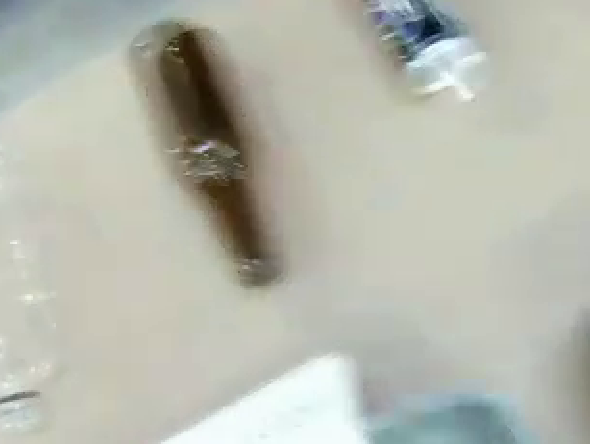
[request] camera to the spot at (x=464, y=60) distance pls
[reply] 0.460 metres
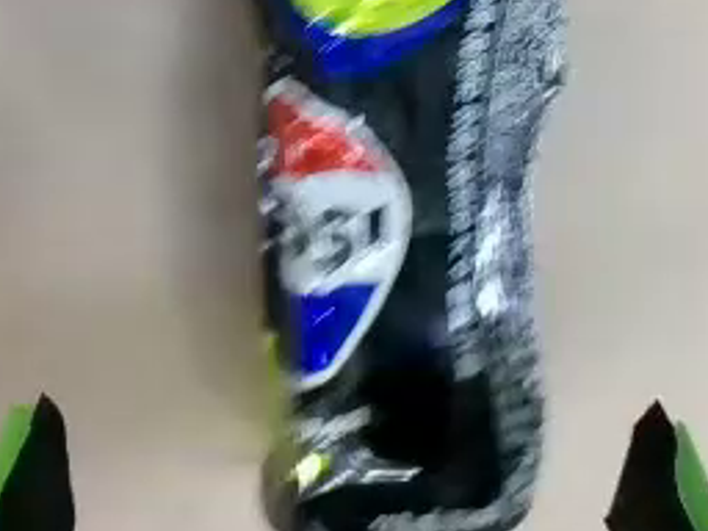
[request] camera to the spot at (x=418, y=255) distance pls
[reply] 0.149 metres
